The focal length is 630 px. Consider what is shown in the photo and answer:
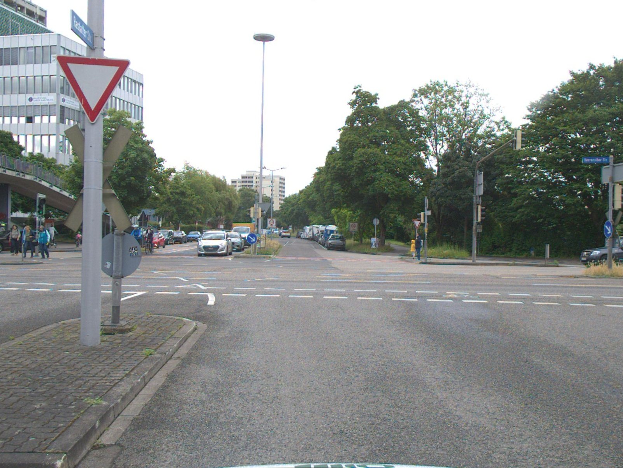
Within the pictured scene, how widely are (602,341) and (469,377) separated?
2.95m

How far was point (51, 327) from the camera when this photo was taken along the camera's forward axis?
9.07m

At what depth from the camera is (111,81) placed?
7.35 metres

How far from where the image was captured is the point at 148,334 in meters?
8.24

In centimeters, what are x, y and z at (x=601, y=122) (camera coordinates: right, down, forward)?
(1965, -718, 4266)

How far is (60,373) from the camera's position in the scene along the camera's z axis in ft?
19.8

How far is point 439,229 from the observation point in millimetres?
60737

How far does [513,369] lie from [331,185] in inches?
2030

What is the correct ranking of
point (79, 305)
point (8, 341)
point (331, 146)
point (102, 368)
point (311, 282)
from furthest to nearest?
point (331, 146), point (311, 282), point (79, 305), point (8, 341), point (102, 368)

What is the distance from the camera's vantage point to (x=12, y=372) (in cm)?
609

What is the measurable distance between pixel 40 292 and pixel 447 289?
357 inches

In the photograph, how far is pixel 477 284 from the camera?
1736 centimetres

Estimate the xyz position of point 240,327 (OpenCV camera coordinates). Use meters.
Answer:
(-1.03, 1.28, 9.14)

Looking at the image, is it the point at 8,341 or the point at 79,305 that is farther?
the point at 79,305

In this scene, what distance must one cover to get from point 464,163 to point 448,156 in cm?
202

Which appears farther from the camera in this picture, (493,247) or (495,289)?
(493,247)

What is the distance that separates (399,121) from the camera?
5811cm

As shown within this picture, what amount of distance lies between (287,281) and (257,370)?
10958 mm

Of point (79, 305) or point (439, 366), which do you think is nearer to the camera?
point (439, 366)

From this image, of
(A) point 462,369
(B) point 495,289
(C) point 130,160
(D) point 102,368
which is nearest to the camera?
(D) point 102,368

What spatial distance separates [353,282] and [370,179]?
1518 inches

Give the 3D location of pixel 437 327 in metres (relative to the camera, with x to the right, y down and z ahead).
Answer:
(1.85, 1.31, 9.25)

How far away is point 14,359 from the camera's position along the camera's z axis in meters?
6.68
